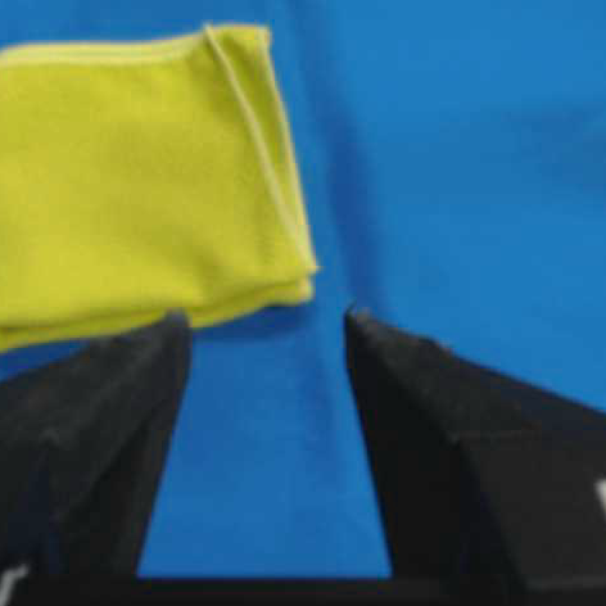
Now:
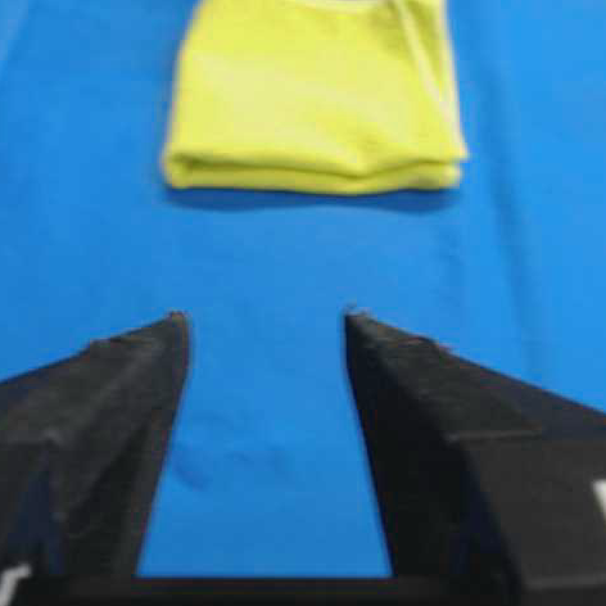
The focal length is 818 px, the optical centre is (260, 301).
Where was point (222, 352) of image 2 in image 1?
hidden
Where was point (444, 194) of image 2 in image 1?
[302, 309]
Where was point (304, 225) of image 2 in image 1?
hidden
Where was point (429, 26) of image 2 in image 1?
[257, 74]
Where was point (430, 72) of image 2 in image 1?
[266, 143]
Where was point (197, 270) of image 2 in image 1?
hidden
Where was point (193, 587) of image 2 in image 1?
on the gripper
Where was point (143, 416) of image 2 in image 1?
on the gripper
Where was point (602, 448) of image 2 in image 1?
on the gripper
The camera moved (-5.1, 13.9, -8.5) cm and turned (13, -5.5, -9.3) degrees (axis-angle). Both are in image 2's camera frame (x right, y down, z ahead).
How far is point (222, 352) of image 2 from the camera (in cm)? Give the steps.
In image 1: hidden, so can't triangulate
Depth by eye ≈ 36.0 cm
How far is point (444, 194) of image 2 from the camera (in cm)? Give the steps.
In image 1: (302, 309)
Lens distortion: small
Without the rotation = (302, 309) rotated by (-13, 5.5, 9.3) degrees = (366, 512)
Shift in y = 512 - 194 = 318 px
Pixels from centre = 512 - 301 = 211 px
Depth = (focal length * move down - pixels from centre * move ahead) / shift = (818 * 13.9 - 211 * (-8.5)) / 318 = (11370.2 - (-1793.5)) / 318 = 13163.7 / 318 = 41.4 cm
